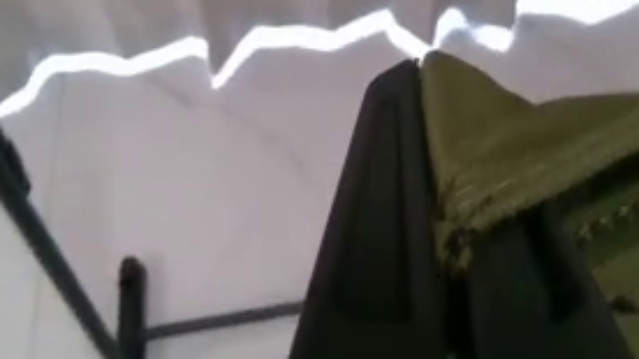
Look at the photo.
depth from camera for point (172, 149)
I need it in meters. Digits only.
1.38

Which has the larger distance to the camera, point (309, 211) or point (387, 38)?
point (387, 38)

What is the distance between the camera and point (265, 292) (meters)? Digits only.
1.19

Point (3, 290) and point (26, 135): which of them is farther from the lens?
point (26, 135)

